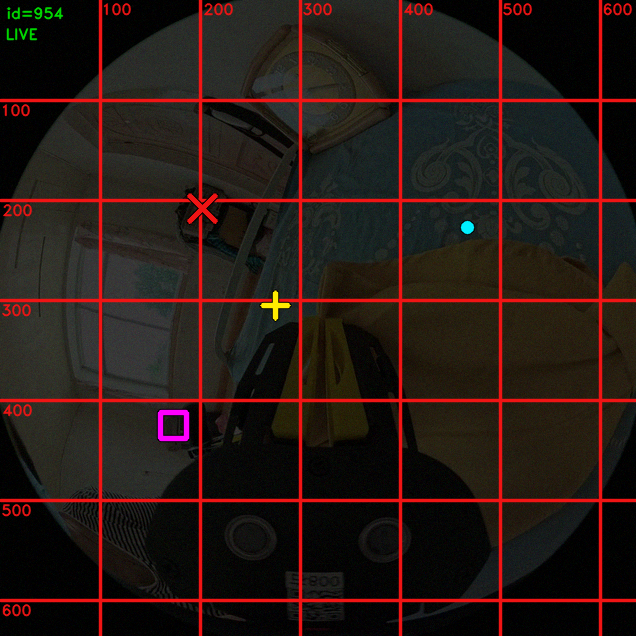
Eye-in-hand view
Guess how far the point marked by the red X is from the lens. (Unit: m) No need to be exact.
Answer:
About 1.32 meters from the camera.
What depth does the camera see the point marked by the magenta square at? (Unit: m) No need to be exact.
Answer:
2.55 meters or so.
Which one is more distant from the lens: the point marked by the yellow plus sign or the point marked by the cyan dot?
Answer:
I'd go with the point marked by the yellow plus sign.
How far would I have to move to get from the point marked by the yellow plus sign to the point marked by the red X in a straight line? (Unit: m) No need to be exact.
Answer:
Around 1.64 meters.
